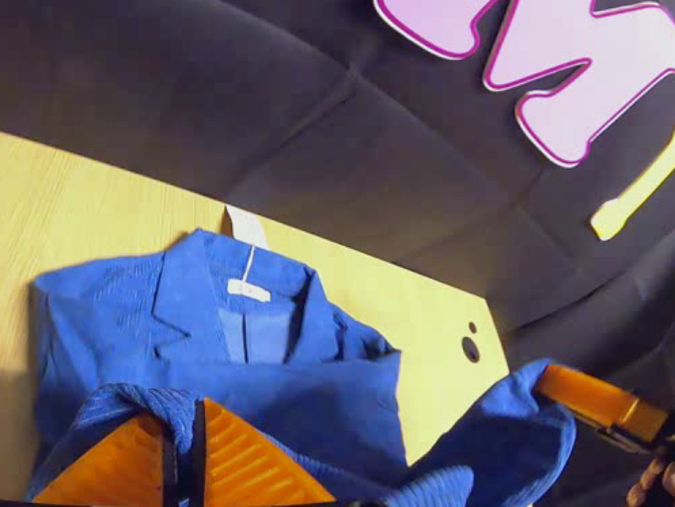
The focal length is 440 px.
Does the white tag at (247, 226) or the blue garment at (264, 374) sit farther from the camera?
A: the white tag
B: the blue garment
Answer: A
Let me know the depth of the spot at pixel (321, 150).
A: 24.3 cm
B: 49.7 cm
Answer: B
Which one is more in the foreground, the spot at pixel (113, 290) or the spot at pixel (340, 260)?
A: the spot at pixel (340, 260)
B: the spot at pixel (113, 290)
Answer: B
